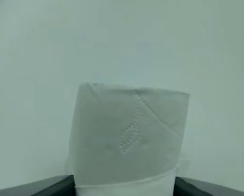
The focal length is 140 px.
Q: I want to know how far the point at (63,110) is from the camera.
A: about 298 millimetres
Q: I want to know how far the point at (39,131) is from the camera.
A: about 312 millimetres
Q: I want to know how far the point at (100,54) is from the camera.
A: about 294 millimetres
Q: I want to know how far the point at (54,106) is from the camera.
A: about 311 millimetres
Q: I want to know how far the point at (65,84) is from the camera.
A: about 314 millimetres
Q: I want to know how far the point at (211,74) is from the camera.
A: about 212 millimetres
